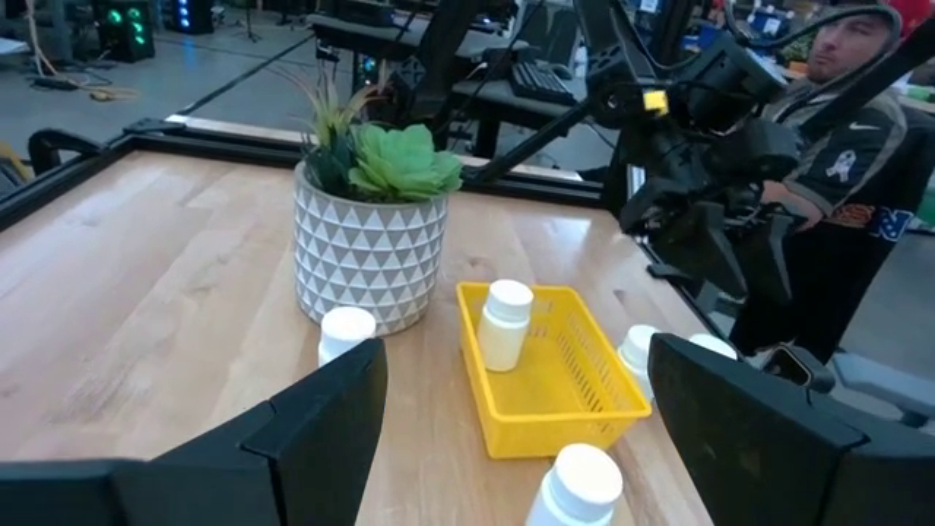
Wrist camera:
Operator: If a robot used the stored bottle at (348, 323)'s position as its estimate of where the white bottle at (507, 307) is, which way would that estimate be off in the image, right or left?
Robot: left
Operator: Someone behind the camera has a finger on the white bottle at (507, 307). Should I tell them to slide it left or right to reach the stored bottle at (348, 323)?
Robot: left
